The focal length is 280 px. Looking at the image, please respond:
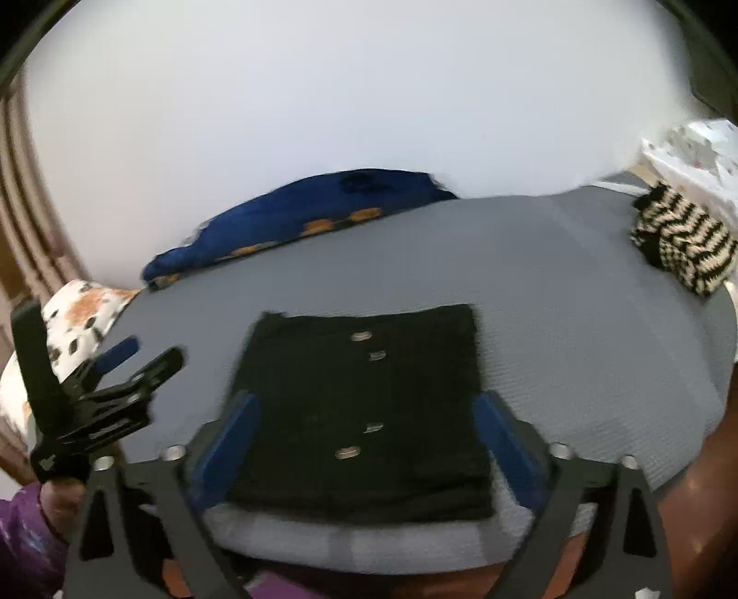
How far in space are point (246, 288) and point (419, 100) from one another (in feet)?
1.741

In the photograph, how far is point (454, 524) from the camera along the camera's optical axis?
169 mm

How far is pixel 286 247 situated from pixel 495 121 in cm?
55.6

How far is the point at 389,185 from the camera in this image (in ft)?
1.772

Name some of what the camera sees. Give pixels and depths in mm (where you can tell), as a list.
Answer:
- black pants (415,350): 290 mm
- purple sleeve (23,543)
- blue patterned cloth (295,212): 560 mm
- grey mat (576,322): 274 mm
- black-and-cream striped cloth (682,244)

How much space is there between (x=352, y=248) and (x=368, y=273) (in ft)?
0.320

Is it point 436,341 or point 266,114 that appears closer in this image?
point 436,341

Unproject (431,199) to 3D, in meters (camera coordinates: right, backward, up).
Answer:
(0.137, -0.562, 0.241)

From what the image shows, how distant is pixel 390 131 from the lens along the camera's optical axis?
520mm

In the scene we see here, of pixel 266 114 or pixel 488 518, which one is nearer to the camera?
pixel 488 518

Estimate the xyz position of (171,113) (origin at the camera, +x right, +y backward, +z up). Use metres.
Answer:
(-0.502, -0.458, 0.509)

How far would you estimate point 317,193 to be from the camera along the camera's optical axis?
0.550 meters

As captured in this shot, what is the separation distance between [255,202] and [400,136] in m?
0.355

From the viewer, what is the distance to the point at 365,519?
0.187 m

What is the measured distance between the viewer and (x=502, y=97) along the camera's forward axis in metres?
0.436

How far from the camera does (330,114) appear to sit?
50.0 cm

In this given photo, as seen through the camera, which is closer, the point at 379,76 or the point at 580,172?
the point at 379,76

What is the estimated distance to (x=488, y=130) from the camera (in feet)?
1.618
